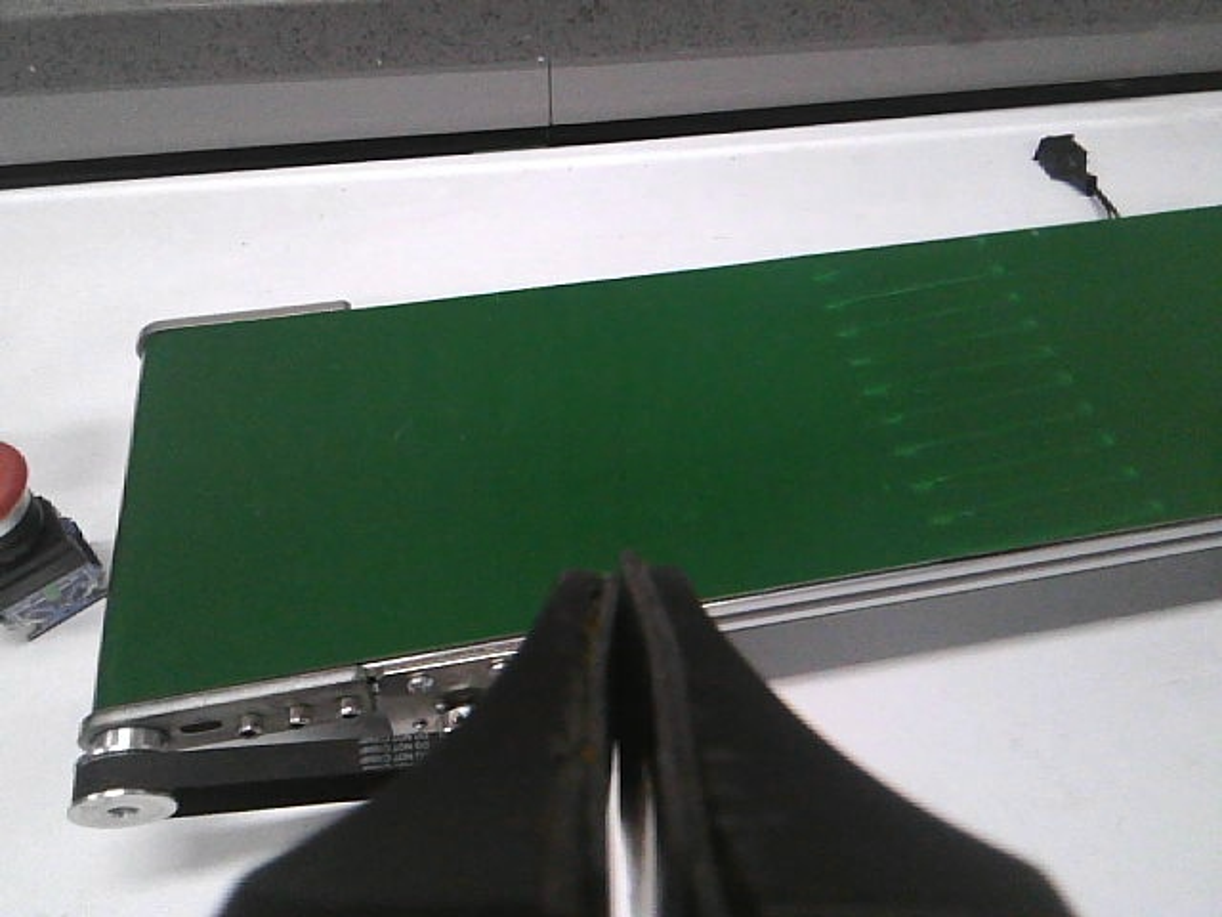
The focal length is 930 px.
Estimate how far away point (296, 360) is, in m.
0.352
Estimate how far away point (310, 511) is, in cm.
31.2
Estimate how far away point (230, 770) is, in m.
0.267
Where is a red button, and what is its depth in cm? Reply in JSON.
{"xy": [14, 472], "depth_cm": 31.3}
